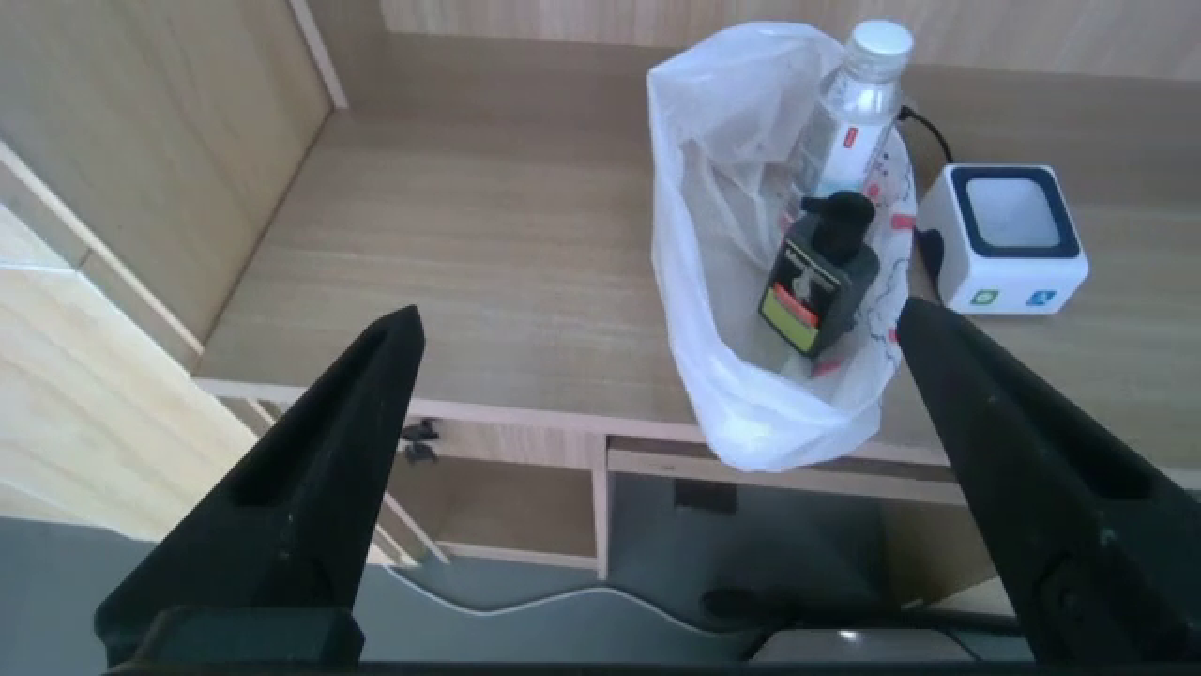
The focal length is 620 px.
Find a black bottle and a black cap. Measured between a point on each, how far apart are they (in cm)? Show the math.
Black bottle: at (828, 265), depth ≈ 40.7 cm
Black cap: at (845, 213), depth ≈ 38.5 cm
Offset in the image plane ≈ 3.0 cm
Depth offset = 40.7 - 38.5 = 2.2 cm
Distance = sqrt(offset in the image plane^2 + depth offset^2) = sqrt(3.0^2 + 2.2^2) = 3.7 cm
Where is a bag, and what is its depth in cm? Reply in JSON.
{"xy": [785, 410], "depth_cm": 37.0}
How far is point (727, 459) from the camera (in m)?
0.405
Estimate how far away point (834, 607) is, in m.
1.029
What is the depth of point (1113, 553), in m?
0.074
